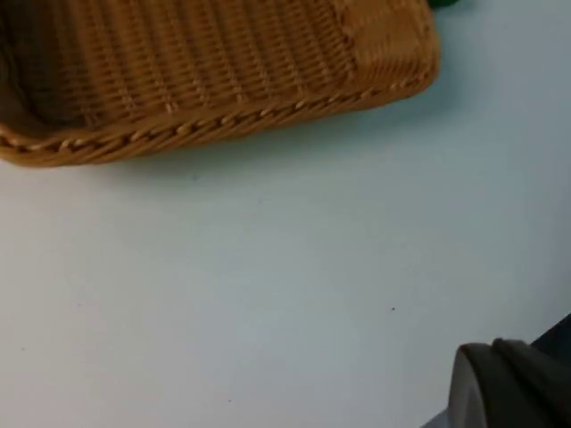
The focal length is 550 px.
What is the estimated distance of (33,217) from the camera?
1.055 feet

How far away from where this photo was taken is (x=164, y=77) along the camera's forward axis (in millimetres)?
365

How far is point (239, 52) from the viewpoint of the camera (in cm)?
38.9

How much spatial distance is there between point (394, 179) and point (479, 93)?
12.3 cm

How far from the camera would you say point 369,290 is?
38.9 cm

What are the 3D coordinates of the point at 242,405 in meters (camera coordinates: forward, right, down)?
(0.341, -0.029, 0.113)

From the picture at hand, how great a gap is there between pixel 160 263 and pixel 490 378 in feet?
0.878

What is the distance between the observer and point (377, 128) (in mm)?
423

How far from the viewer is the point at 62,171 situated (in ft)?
1.094

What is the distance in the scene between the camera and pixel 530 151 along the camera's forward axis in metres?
0.472

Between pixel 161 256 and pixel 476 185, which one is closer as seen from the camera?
pixel 161 256

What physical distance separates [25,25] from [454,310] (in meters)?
0.350

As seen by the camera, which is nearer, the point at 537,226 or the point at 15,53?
the point at 15,53

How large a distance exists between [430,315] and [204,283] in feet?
0.553

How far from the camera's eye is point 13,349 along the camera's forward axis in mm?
301

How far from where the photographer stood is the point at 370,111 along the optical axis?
424 millimetres

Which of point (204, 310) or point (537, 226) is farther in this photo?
point (537, 226)

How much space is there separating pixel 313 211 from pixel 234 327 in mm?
99

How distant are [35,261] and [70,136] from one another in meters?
0.081

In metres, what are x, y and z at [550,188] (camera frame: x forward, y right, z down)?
(0.470, 0.222, -0.030)

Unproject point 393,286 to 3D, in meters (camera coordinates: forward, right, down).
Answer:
(0.396, 0.075, 0.046)
